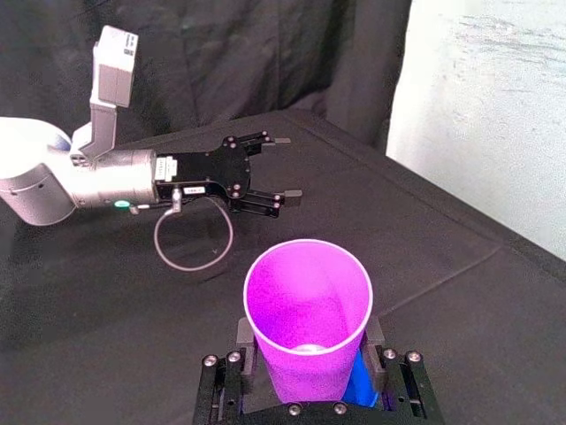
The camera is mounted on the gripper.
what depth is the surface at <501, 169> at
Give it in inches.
Close to 28.9 in.

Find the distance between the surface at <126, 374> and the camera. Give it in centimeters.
Close to 31.7 cm.

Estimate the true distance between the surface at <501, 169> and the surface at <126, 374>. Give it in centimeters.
Roughly 77.5 cm.

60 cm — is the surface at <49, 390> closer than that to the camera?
yes

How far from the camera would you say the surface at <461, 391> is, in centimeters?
Estimated at 29.4 cm.

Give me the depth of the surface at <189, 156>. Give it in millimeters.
Approximately 371 mm.

